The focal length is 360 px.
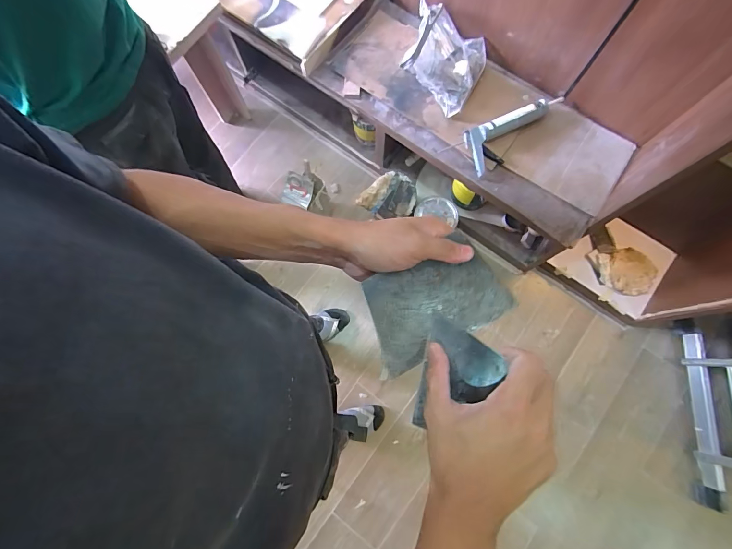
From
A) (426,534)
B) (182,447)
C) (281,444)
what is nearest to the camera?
(182,447)

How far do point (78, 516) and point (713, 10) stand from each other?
123.8 centimetres

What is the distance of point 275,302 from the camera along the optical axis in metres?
0.42

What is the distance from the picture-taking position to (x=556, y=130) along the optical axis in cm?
115.4

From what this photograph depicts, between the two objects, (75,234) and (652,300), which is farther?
(652,300)

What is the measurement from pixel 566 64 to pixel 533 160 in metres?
0.27

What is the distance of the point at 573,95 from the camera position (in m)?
1.11

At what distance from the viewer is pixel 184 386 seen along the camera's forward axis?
249 mm

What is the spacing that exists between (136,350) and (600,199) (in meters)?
1.23

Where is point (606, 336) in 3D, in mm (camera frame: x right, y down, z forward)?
(889, 228, 1344)

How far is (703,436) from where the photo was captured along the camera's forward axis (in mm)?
1159

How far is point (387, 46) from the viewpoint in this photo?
1235 mm

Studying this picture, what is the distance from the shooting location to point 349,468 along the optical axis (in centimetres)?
131.5

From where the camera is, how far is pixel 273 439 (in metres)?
0.33

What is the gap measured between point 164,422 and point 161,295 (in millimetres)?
83

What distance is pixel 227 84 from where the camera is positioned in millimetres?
1429

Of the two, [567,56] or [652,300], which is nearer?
[567,56]

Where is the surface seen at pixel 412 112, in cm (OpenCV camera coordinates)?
(15.5, -53.8, 120.4)

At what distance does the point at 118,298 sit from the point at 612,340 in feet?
5.09

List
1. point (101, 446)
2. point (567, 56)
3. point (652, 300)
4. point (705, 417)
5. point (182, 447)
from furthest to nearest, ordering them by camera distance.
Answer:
point (652, 300)
point (705, 417)
point (567, 56)
point (182, 447)
point (101, 446)

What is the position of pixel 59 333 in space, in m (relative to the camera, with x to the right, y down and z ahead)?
(-0.154, 0.030, 0.183)

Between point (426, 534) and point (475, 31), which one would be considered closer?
point (426, 534)

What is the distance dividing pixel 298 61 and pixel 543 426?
128.0 centimetres
